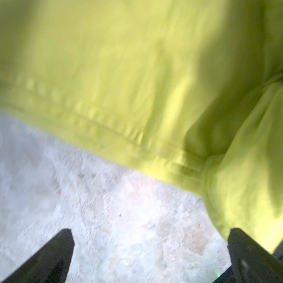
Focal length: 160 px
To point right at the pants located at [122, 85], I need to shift 24 millimetres to the left and 68 millimetres up.
